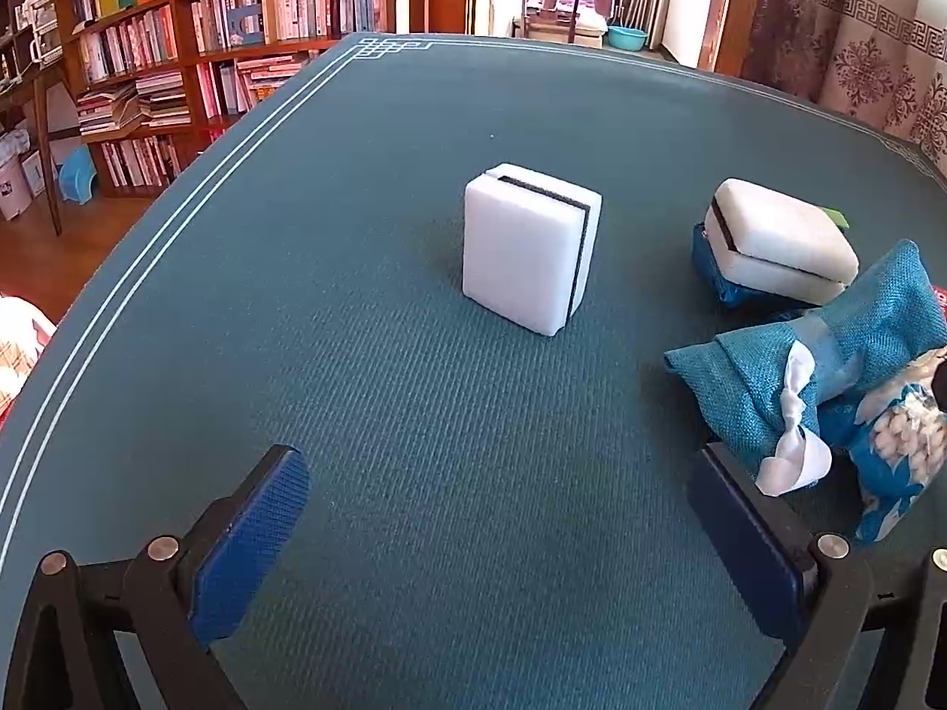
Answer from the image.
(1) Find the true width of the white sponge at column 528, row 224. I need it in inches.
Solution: 2 in
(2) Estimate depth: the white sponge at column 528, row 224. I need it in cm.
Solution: 15 cm
